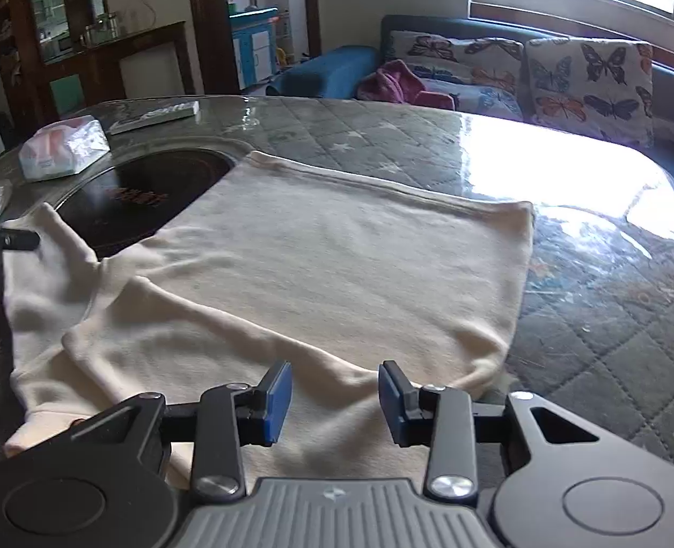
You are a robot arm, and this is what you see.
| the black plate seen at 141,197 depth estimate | 39.4 cm. |
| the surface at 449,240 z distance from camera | 29.1 cm. |
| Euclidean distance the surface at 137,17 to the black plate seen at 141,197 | 279.6 cm. |
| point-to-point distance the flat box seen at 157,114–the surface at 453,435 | 67.4 cm. |
